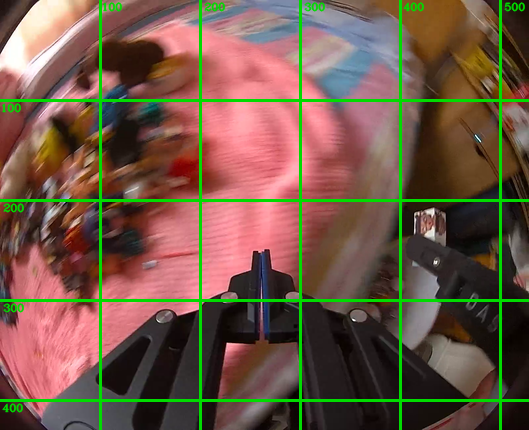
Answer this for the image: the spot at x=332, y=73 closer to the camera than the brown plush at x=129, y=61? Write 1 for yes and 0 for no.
0
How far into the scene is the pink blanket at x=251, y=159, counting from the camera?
0.216m.
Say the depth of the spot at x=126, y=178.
0.191m.
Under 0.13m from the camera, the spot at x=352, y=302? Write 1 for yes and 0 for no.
0
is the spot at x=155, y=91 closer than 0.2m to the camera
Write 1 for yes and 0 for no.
0
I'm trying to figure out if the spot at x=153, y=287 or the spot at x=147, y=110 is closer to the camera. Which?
The spot at x=153, y=287.
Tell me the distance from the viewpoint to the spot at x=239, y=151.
0.221m.
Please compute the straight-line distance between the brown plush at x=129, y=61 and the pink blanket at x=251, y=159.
0.285m.
